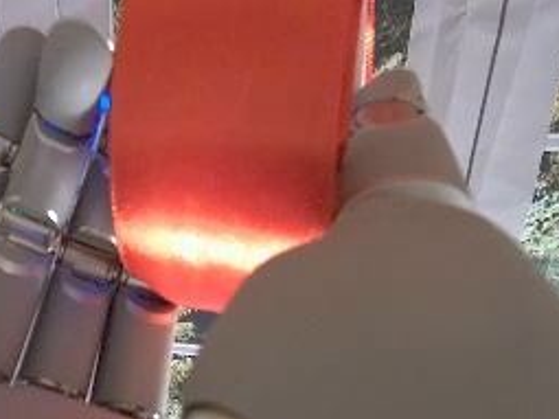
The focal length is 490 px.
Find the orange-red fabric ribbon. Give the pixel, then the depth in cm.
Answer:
(242, 97), 9.0 cm

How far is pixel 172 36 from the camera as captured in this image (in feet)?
0.30

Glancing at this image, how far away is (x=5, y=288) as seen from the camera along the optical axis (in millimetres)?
90

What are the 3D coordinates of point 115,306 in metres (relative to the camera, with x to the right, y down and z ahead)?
(-0.038, 0.021, 0.110)

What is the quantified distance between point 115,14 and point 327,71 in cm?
38.6

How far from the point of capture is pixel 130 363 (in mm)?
106

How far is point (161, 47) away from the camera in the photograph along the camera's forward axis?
0.09 metres

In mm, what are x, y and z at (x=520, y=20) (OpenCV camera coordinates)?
(156, -118, 430)

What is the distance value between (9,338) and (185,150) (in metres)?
0.05

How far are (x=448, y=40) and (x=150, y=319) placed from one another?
1.227 feet

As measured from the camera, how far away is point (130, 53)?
0.307ft

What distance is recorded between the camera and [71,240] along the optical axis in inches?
4.20

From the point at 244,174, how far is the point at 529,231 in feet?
1.40

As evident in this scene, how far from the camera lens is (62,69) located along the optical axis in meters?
0.10

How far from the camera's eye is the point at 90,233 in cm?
10.8
